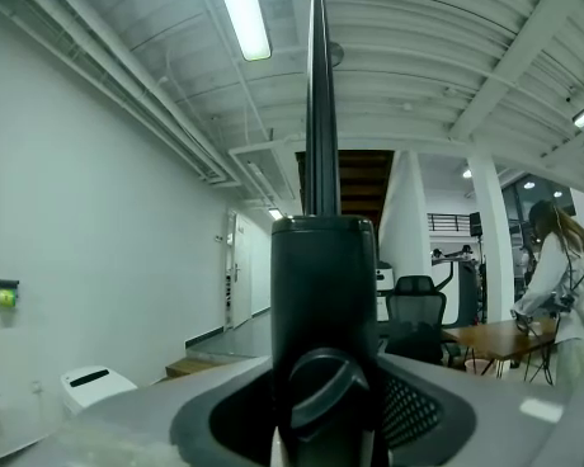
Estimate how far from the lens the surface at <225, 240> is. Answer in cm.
319.2
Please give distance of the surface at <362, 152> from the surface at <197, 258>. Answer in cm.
251.3
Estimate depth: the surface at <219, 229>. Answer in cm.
302.2
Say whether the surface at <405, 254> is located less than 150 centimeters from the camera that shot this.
No.
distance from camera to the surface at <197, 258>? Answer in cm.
243.7
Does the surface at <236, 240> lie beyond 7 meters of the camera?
No.
